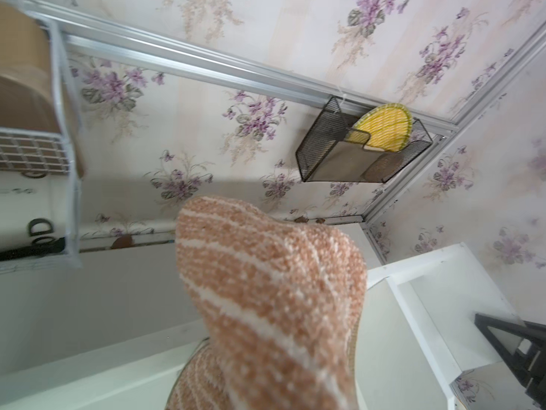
depth at pixel (264, 177) ... 59.9 cm
pixel (108, 11) or pixel (479, 248) in front ... Pixel (108, 11)
spatial distance pixel (157, 80) to pixel (498, 75) ... 74.6 cm
pixel (157, 80) range from camera ... 37.6 cm
depth margin pixel (498, 75) over pixel (407, 267) ... 27.5 cm
pixel (305, 93) distance to camera ... 40.5 cm
real distance pixel (305, 93) to pixel (108, 11) ... 26.1 cm
